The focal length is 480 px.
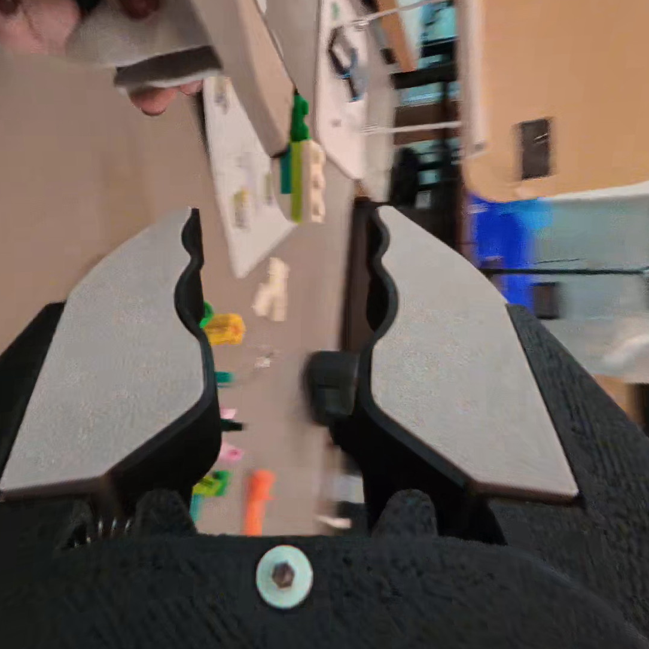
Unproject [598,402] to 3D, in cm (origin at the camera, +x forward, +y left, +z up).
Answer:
(8.0, -4.1, -1.0)

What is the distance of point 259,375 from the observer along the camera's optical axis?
42.8 centimetres

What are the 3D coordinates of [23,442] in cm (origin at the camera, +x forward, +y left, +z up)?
(6.8, 4.2, -1.6)

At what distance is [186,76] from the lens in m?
0.15

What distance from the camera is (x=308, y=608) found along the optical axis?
0.176 ft

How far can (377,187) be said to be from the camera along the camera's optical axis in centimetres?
76.7

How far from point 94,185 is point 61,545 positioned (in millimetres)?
222

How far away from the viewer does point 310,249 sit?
51.6 centimetres

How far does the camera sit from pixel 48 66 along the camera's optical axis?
0.664 feet

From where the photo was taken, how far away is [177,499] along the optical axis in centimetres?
6.4

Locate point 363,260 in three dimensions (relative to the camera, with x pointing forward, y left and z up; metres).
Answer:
(0.725, -0.055, 0.104)

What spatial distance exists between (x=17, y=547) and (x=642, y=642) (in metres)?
0.07

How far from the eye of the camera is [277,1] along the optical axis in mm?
410

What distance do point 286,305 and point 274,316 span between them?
0.04 metres

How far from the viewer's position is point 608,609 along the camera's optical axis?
58mm
